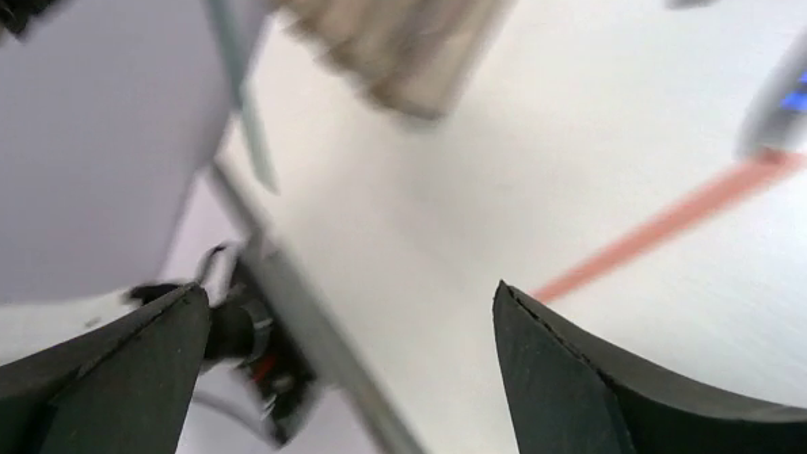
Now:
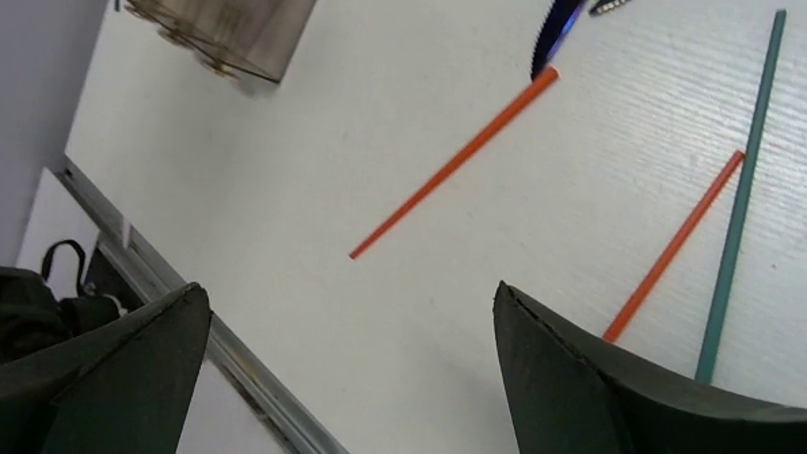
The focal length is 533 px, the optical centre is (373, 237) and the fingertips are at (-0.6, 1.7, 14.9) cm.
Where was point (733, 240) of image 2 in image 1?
out of view
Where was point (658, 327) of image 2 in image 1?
out of view
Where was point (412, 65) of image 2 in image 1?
[597, 121]
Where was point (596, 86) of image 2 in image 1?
out of view
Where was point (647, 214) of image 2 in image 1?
out of view
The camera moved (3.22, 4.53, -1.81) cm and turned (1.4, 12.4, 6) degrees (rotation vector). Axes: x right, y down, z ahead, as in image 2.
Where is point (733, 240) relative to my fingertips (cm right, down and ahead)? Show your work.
Match in image 1: out of view, so can't triangulate
Depth by eye ≈ 25.5 cm
Right of the camera ≈ 17.4 cm
Down from the camera ≈ 0.2 cm
Offset = (right, down, depth) − fingertips = (17.4, 0.2, 25.5) − (-0.6, 1.7, 14.9) = (18.0, -1.5, 10.6) cm
Is that point where the fingertips would close? no
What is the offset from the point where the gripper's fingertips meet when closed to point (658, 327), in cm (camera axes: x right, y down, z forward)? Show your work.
Match in image 1: out of view, so can't triangulate
Depth by eye ≈ 27.3 cm
Right of the camera ≈ 14.8 cm
Down from the camera ≈ 4.7 cm
Offset = (right, down, depth) − fingertips = (14.8, 4.7, 27.3) − (-0.6, 1.7, 14.9) = (15.4, 3.0, 12.4) cm
Is that point where the fingertips would close? no
